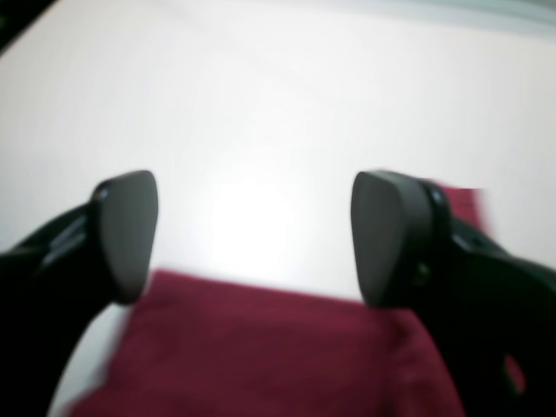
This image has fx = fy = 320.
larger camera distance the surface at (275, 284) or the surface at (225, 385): The surface at (275, 284).
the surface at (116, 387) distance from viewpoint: 19.3 centimeters.
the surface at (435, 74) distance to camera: 43.3 centimeters.
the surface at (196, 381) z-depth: 20.0 centimeters.
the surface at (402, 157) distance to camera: 33.7 centimeters.
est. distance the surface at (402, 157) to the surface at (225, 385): 26.5 centimeters.
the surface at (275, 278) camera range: 24.7 centimeters.
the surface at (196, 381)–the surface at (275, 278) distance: 8.8 centimeters.
